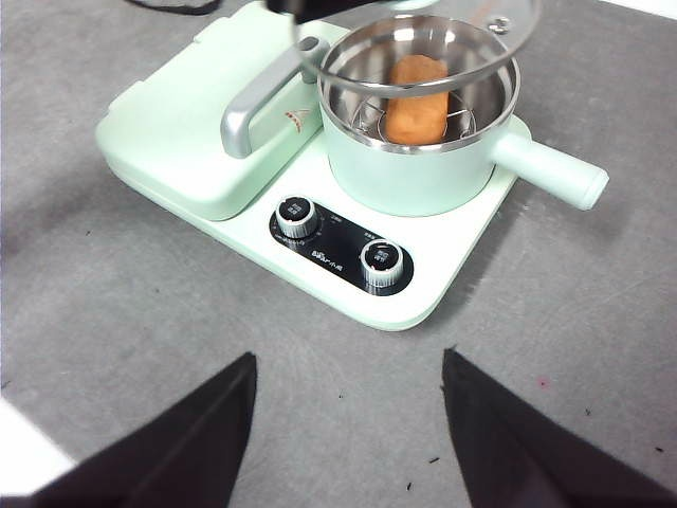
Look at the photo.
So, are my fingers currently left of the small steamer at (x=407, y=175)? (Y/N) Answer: Y.
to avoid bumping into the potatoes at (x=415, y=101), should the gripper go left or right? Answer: Left.
